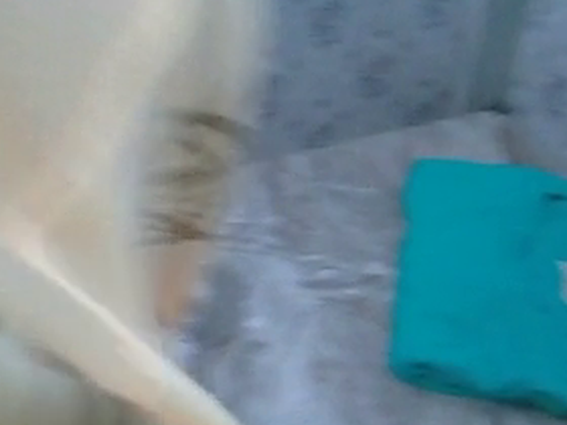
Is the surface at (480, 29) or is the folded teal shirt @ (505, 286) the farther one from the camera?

the surface at (480, 29)

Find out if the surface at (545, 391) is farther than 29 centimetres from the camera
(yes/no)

yes

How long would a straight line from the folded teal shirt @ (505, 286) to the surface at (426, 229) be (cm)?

7.7 centimetres

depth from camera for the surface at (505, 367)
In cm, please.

49.1 centimetres

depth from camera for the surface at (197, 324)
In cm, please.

54.9 centimetres

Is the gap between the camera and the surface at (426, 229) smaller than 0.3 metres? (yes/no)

no

